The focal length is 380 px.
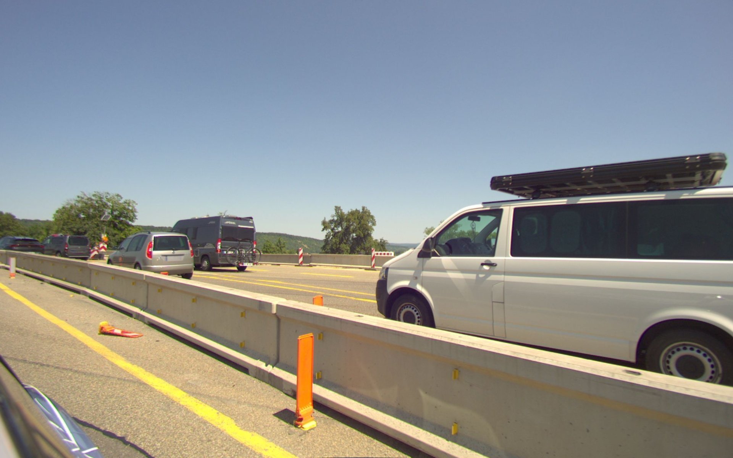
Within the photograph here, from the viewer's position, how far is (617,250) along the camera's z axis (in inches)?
146

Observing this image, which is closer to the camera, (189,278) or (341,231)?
(189,278)

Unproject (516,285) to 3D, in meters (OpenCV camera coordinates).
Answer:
(1.74, 0.63, 4.25)

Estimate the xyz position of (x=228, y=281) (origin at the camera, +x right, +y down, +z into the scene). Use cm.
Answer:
(-446, 177, 1288)

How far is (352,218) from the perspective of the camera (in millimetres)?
70308

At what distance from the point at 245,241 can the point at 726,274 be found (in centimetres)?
1600

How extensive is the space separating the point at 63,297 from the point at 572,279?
1086 centimetres

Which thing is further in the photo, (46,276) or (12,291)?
(46,276)

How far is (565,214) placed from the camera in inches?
165

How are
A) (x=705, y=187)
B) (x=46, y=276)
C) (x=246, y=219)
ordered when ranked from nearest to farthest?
(x=705, y=187), (x=46, y=276), (x=246, y=219)

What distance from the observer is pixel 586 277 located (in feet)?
12.6

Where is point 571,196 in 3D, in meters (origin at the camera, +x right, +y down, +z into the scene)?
(2.29, -0.33, 4.14)

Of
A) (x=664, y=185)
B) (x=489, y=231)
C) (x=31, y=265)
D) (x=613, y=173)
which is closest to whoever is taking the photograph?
(x=613, y=173)

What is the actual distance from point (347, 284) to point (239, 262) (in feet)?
19.9

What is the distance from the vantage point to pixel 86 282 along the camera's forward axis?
919cm

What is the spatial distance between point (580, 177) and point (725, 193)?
1.16 m

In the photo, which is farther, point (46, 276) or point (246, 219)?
point (246, 219)

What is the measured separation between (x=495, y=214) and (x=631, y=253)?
1404 mm

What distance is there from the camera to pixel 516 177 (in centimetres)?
434

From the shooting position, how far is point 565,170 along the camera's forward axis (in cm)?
418

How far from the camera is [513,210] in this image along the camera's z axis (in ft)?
15.0

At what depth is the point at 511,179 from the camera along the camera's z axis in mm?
4520

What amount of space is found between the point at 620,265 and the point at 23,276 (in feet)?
60.6
